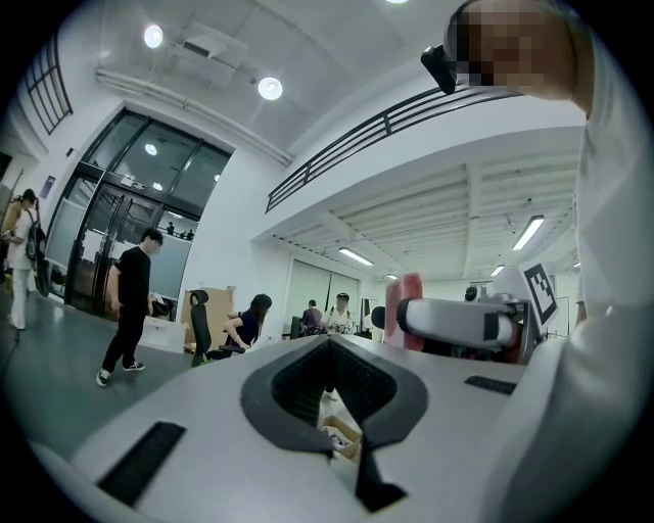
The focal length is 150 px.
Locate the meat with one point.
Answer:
(413, 292)

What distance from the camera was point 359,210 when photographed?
2265mm

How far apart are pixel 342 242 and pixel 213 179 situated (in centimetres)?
366.2

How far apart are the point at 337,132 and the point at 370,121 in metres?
1.109

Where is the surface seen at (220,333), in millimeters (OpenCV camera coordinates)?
(-2182, 1489, 2593)

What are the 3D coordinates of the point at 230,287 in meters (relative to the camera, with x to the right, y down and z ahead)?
(-2.094, 0.582, 2.982)

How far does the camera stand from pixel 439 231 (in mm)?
2378

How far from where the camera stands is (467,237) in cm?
231.2

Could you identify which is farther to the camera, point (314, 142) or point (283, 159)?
point (283, 159)

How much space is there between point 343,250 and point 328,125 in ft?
9.827

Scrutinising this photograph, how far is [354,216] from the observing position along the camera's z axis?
242.6cm

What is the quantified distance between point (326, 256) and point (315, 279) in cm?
85.0

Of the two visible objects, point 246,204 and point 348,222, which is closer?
point 348,222

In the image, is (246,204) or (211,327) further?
(246,204)

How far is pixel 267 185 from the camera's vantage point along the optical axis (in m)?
3.785

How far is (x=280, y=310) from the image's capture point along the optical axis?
3.766 m

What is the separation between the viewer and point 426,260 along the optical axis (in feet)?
12.956

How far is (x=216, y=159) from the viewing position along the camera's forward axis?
3117 mm
